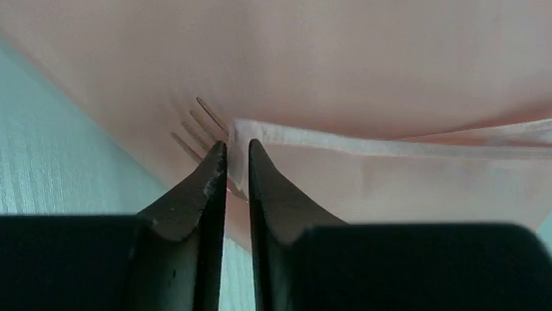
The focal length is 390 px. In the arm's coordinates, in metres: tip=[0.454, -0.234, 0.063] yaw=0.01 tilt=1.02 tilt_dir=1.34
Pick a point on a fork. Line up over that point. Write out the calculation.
Fork: pixel (205, 139)
Where the gripper would land: (201, 145)
Error right in the picture: about 0.002 m
Error up in the picture: about 0.003 m
Picture right, in the arm's axes = (cos(yaw), sin(yaw)) = (cos(0.01), sin(0.01)) = (1.000, 0.010)
Picture up, in the arm's axes = (-sin(yaw), cos(yaw)) = (-0.010, 1.000)
Move = error right * picture right + error up * picture up = 0.002 * (1.000, 0.010) + 0.003 * (-0.010, 1.000) = (0.002, 0.003) m
Goal = tip + move = (0.454, -0.234) + (0.002, 0.003) = (0.456, -0.231) m
Length of the move = sqrt(0.002^2 + 0.003^2) = 0.004 m
Already lined up (within 0.02 m)? 0.004 < 0.02, so yes
